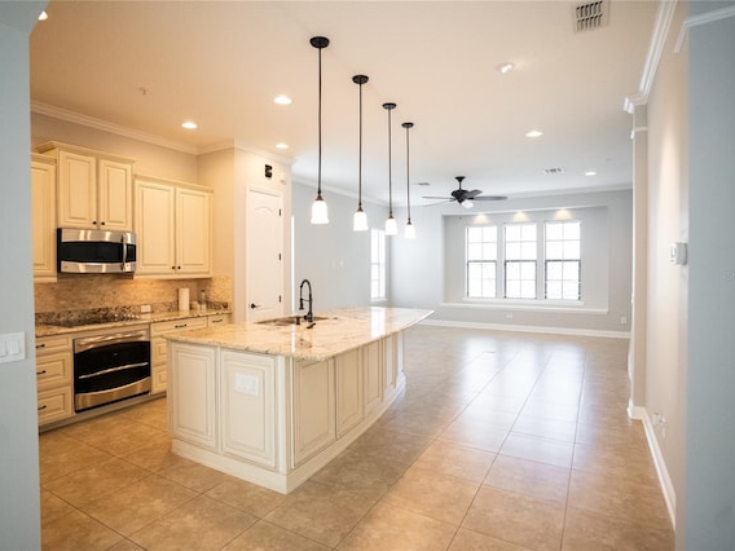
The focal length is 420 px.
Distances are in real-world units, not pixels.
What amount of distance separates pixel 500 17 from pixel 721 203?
5.35 feet

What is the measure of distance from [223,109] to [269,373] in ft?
8.95

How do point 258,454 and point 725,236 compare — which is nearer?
point 725,236

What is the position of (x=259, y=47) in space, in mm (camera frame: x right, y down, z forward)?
(-754, -1588, 2900)

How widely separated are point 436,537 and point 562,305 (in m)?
7.81

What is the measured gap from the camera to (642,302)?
384 cm

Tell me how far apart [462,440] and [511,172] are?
4882 mm

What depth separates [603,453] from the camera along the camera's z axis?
325 cm

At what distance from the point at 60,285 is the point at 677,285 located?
5.02 m

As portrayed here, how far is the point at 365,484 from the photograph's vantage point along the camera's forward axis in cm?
275

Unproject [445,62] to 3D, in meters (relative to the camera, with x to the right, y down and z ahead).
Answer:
(0.58, -1.59, 3.14)

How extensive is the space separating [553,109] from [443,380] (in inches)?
129

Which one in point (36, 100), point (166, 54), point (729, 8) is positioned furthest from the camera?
point (36, 100)

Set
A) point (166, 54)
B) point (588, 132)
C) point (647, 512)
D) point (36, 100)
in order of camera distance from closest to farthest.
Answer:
point (647, 512) < point (166, 54) < point (36, 100) < point (588, 132)

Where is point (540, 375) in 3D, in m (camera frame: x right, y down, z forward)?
(2.25, 1.31, 5.53)

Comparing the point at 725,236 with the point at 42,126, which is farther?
the point at 42,126

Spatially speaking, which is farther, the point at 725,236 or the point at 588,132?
the point at 588,132

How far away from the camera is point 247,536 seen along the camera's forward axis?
2.21 m

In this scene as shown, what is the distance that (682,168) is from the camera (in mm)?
2136

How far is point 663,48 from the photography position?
2.82 metres

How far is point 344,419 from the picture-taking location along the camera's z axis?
129 inches

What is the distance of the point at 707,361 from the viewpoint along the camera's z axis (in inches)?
73.9

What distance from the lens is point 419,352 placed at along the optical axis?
275 inches
